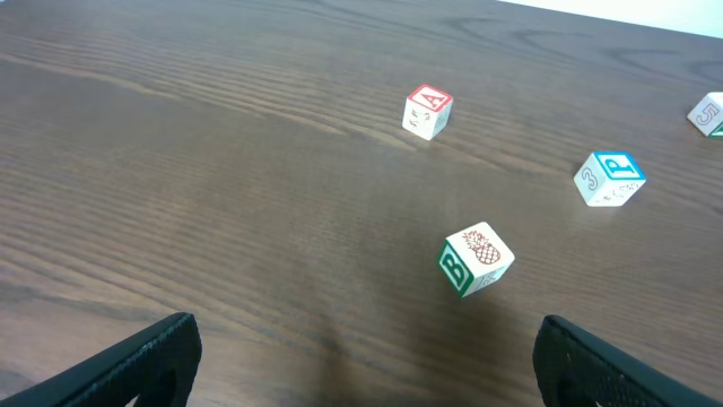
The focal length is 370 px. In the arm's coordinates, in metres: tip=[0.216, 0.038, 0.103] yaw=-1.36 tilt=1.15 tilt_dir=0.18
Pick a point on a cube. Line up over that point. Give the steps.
Cube: pixel (476, 256)
Where the gripper would land: below the picture
Offset right in the picture ≈ 0.071 m
Offset up in the picture ≈ 0.078 m
Picture right, in the arm's axes = (cos(yaw), sin(yaw)) = (cos(-1.36), sin(-1.36)) = (0.209, -0.978)
Picture up, in the arm's axes = (-sin(yaw), cos(yaw)) = (0.978, 0.209)
Move = offset right × picture right + offset up × picture up = 0.071 × (0.209, -0.978) + 0.078 × (0.978, 0.209) = (0.091, -0.053) m
Target = tip + move = (0.216, 0.038) + (0.091, -0.053) = (0.307, -0.015) m
Distance to move = √(0.091² + (-0.053)²) = 0.105 m
Already lined up (within 0.02 m)? 0.105 ≥ 0.02, so no
